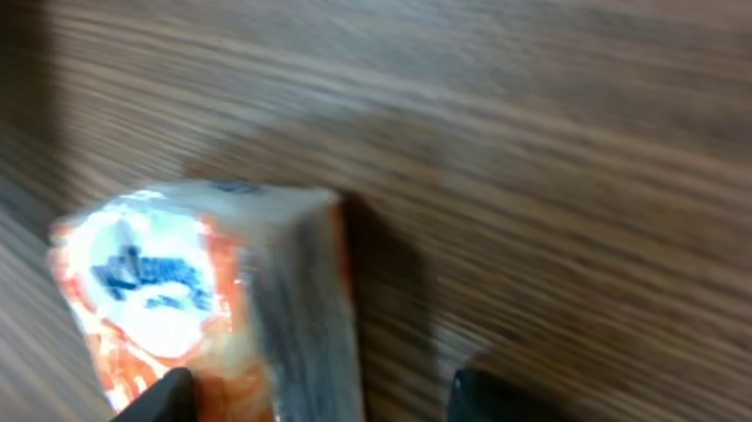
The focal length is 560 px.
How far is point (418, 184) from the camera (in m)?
0.09
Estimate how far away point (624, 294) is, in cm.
7.4
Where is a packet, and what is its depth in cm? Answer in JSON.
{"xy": [200, 266], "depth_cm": 8.5}
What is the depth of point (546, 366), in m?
0.09
